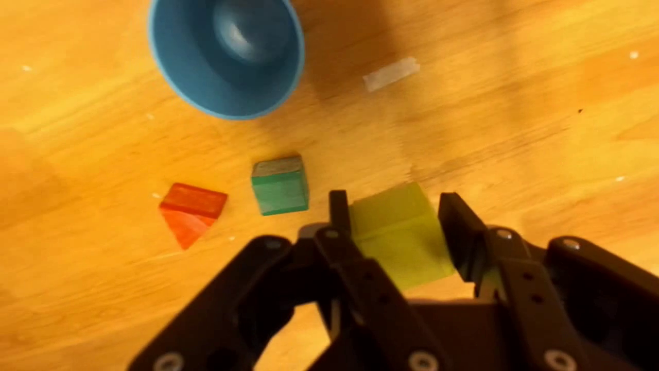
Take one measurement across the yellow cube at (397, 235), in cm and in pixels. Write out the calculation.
Real span ≈ 4.1 cm
Edge pixels: (382, 191), (415, 286)
Span in pixels = √((415 − 382)² + (286 − 191)²) = 101 px
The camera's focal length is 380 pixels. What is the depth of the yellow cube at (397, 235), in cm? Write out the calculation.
Depth = focal length × real span / span in pixels = 380 × 4.1 / 101 = 15.4 cm
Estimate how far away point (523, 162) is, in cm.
31.4
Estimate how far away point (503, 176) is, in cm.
32.1
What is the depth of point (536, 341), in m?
0.072
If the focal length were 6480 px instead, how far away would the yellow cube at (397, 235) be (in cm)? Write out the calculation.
Depth = focal length × real span / span in pixels = 6480 × 4.1 / 101 = 263.0 cm
